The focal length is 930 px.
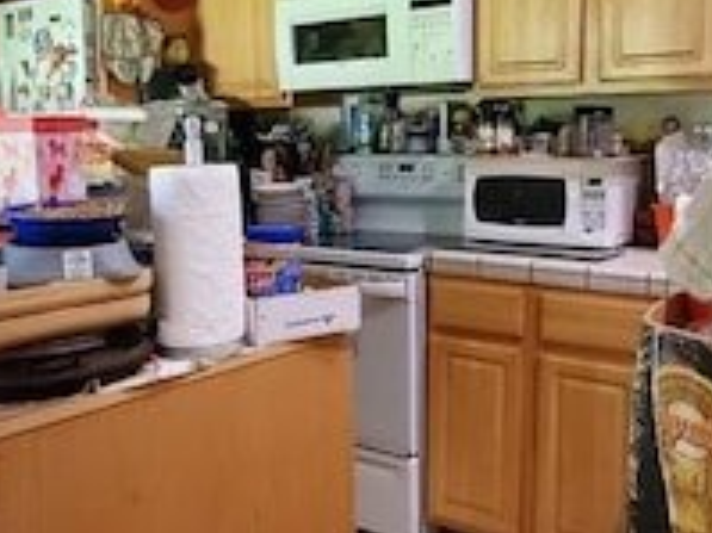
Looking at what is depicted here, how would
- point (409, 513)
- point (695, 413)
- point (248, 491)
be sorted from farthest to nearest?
point (409, 513) → point (248, 491) → point (695, 413)

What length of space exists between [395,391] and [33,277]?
1.78m

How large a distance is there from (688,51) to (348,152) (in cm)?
127

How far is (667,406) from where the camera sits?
617 millimetres

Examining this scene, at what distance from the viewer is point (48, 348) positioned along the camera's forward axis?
44.9 inches

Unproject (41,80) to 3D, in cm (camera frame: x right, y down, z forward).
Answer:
(-123, -73, 351)

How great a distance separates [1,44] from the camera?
143 inches

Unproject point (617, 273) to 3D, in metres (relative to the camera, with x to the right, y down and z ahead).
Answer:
(0.66, 0.01, 2.42)

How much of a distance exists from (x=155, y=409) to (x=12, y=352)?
0.69 feet

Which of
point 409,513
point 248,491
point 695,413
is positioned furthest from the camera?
point 409,513

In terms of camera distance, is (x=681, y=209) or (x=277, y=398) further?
(x=277, y=398)

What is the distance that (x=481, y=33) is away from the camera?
290 cm

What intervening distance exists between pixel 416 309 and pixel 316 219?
64 cm

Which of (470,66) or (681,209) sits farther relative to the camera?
(470,66)

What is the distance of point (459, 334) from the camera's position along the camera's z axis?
2729mm

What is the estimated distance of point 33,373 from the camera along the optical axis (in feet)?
3.71

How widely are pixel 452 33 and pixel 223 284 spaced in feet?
5.75

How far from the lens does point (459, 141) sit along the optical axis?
3.21 m

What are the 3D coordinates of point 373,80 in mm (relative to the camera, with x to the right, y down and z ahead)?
(52, -621, 3041)

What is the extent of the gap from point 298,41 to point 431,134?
57 centimetres

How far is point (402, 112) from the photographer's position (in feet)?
11.1

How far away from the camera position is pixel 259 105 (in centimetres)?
354

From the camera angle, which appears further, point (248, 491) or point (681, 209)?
point (248, 491)
